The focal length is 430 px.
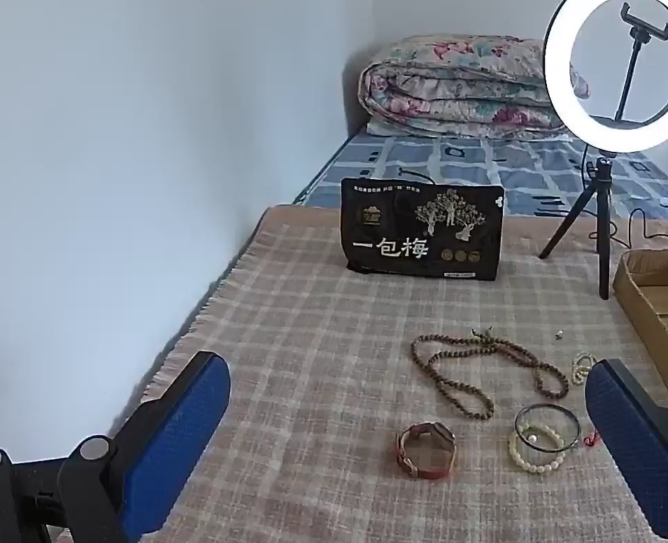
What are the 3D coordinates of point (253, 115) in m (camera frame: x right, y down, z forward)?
(-0.154, -0.281, 0.746)

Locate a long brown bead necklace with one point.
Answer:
(467, 387)

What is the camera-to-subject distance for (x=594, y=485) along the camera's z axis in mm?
315

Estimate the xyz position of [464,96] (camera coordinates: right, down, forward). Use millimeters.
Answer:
(402, -553, 1233)

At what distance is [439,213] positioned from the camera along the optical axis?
594mm

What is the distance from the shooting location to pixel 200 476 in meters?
0.387

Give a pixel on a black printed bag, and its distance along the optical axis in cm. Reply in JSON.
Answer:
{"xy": [423, 232], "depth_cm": 61.3}

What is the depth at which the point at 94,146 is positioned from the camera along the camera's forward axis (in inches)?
15.85

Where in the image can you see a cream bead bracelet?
[542, 435]

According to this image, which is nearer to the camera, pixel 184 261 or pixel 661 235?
pixel 184 261

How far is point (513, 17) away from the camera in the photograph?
1.425 m

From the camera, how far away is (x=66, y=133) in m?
0.359

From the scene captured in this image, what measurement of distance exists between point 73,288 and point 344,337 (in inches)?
13.00

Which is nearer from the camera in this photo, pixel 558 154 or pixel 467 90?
pixel 558 154

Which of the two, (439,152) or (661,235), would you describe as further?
(439,152)

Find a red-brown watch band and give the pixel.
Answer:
[427,449]

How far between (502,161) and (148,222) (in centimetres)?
94.3

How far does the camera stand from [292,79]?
35.12 inches

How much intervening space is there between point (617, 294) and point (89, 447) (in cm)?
64.3

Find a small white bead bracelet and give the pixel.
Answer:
[580,367]

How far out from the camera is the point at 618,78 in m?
1.428

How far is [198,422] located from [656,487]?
4.11 inches

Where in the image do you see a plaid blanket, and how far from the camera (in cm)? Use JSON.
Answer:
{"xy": [296, 327], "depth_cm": 56.8}
